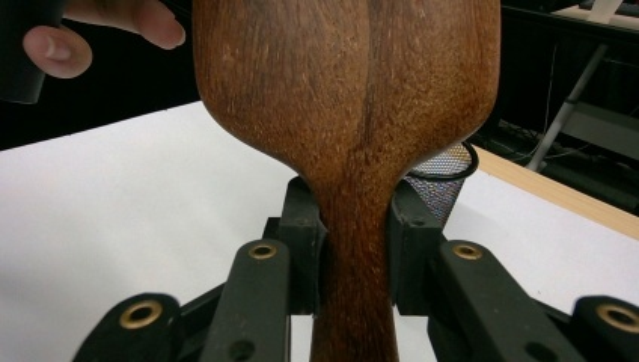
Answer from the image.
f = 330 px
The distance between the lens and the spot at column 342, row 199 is 8.3cm.
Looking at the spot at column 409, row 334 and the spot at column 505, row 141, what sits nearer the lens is the spot at column 409, row 334.
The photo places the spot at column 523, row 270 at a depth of 29.9cm.
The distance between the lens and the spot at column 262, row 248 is 7.1cm.
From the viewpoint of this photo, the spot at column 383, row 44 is 7.8cm away.
